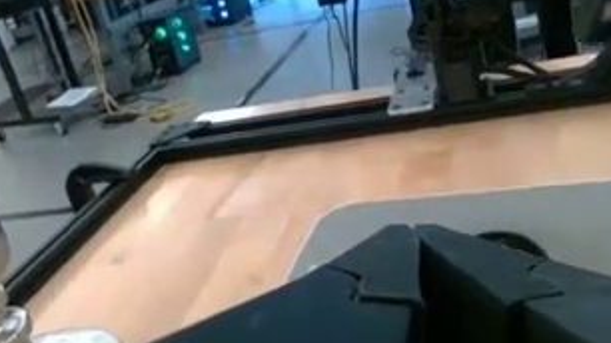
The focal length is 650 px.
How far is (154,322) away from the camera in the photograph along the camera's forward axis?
484 mm

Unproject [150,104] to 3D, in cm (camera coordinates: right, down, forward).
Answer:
(-92.0, -40.3, 391.3)

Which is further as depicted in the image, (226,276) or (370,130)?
(370,130)

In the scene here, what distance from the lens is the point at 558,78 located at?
679 mm

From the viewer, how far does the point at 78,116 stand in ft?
14.221

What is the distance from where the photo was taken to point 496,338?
71mm

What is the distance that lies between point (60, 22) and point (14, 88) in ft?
1.815

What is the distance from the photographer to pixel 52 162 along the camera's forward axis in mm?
3706

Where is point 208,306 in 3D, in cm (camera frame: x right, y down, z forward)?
(-7.0, 9.8, 48.5)

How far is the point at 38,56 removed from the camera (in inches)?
181.87

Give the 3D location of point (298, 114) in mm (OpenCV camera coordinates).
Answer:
(-8, -70, 793)

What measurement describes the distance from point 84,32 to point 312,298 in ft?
14.717

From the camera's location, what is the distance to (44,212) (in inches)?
120.94

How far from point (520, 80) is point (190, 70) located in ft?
12.601

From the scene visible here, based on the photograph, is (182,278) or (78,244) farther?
(78,244)

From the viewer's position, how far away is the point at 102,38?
171.21 inches

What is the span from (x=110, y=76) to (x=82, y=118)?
0.335 m

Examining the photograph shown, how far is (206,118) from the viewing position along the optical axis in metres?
0.860

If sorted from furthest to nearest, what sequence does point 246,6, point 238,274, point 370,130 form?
point 246,6
point 370,130
point 238,274

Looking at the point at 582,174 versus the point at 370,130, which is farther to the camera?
the point at 370,130

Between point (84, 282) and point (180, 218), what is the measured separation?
109 millimetres

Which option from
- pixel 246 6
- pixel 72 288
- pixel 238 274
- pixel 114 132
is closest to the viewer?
pixel 238 274

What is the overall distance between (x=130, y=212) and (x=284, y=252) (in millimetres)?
224
